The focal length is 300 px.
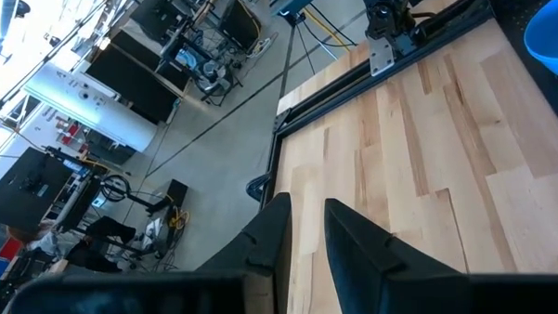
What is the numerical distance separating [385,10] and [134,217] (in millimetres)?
4260

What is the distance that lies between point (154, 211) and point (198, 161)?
2.650 ft

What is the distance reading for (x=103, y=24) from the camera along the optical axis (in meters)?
4.890

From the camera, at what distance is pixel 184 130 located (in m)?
5.102

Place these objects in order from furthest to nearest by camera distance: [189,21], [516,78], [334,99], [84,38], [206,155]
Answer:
1. [84,38]
2. [189,21]
3. [206,155]
4. [334,99]
5. [516,78]

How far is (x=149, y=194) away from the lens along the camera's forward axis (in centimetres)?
364.6

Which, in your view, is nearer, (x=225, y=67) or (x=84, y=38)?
(x=225, y=67)

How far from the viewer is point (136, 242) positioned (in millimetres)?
3466

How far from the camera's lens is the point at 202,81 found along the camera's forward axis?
174.62 inches

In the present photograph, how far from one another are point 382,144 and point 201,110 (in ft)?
15.754

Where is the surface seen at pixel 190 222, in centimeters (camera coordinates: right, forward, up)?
(-91.5, 311.6, -67.9)

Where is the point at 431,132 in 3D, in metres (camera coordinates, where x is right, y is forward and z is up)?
(0.235, 0.461, 0.038)

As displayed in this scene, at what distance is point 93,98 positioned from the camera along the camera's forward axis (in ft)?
16.454

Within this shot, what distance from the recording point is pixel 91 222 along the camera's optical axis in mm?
3416

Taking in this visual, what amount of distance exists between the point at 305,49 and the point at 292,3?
2463 mm

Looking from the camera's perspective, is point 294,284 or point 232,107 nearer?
point 294,284

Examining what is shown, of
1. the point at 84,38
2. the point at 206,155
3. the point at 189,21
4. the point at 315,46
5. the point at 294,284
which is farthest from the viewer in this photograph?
the point at 84,38

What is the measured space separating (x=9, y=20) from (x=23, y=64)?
0.747 m

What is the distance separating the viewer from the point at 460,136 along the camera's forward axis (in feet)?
1.386

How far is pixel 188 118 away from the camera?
5260mm

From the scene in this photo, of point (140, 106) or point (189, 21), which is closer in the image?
point (189, 21)

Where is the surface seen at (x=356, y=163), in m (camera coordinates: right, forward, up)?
(0.141, 0.543, -0.013)

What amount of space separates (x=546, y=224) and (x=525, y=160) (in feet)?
0.261
